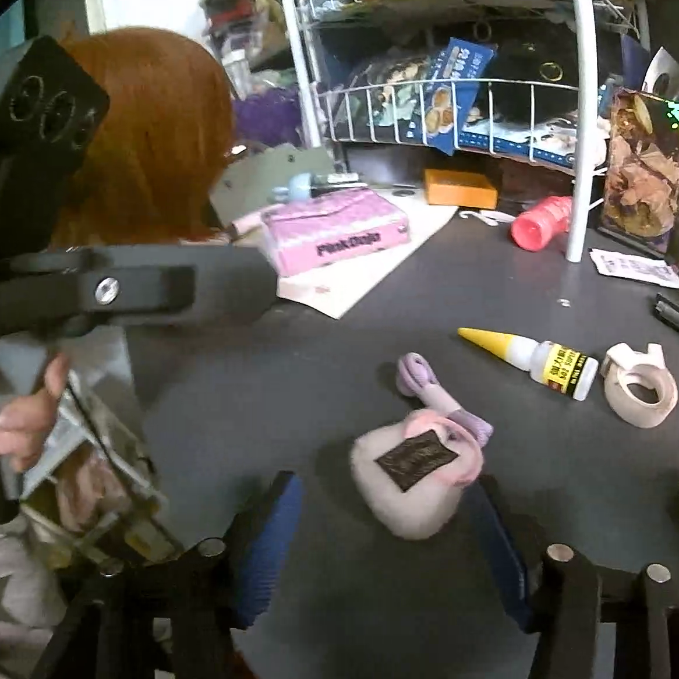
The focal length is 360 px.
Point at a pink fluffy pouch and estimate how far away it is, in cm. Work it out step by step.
Pixel: (413, 469)
Endpoints: (367, 503), (474, 439)
Span in the image = √((474 − 367)² + (503 − 439)²) = 125 px
True span ≈ 4.7 cm
Distance from the camera = focal length × true span / span in the image = 360 × 4.7 / 125 = 13.5 cm
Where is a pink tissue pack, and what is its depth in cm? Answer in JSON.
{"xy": [342, 224], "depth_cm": 25.2}
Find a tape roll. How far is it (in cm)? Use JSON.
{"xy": [626, 366], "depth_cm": 15.0}
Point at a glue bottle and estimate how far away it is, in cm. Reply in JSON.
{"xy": [555, 366], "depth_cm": 15.5}
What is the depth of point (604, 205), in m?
0.259
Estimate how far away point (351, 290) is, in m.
0.239
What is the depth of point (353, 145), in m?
0.369
